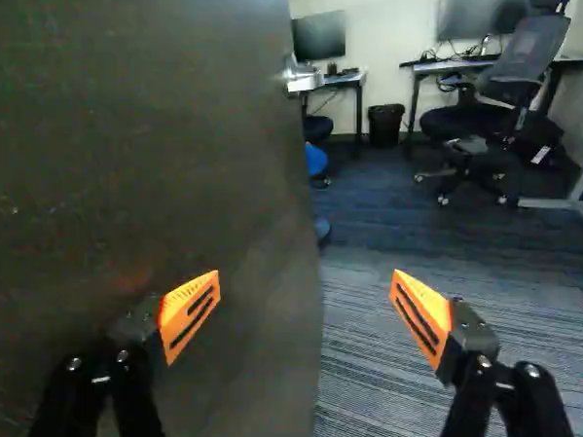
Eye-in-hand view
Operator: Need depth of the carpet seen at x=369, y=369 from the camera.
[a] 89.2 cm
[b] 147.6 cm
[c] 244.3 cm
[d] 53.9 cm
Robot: [a]
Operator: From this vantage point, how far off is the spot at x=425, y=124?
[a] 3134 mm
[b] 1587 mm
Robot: [b]
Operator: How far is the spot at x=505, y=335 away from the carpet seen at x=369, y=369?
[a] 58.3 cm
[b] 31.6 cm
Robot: [a]
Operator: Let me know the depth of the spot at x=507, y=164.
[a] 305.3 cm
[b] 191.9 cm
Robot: [b]
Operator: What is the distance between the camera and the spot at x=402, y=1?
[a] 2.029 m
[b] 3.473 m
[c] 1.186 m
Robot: [a]
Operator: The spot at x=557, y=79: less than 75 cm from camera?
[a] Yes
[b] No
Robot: [b]
